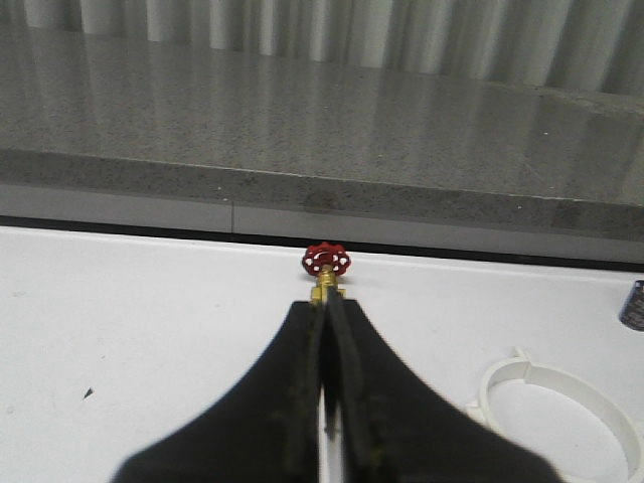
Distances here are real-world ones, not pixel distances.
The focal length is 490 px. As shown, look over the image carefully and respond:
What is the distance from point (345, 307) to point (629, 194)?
58.5cm

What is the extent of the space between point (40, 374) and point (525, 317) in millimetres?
449

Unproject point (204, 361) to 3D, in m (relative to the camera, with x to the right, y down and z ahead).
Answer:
(-0.099, 0.120, 0.416)

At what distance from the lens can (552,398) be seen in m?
0.42

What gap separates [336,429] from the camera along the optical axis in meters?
0.10

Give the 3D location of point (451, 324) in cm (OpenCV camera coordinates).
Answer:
(12.8, 10.5, 49.4)

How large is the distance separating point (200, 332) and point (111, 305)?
0.303 ft

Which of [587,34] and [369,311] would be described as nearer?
[369,311]

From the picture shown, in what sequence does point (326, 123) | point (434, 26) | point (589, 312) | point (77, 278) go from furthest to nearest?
point (434, 26), point (326, 123), point (589, 312), point (77, 278)

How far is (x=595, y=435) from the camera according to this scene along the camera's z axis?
394 millimetres

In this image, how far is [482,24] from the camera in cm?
103.1

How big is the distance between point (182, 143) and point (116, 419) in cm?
32.1

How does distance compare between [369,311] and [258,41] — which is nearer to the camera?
[369,311]

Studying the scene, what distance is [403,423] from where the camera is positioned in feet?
0.23

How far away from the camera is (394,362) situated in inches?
3.49

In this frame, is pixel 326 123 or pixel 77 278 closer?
pixel 77 278

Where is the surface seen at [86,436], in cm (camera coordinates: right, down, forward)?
(-16.5, 15.1, 34.6)

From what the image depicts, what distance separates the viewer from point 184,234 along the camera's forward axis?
1.921 feet

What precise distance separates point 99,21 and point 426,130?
73.7cm

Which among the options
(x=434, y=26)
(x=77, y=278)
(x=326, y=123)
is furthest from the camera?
(x=434, y=26)

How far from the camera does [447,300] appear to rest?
0.53 metres

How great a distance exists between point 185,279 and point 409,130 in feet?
1.25

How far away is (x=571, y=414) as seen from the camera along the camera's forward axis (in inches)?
16.17
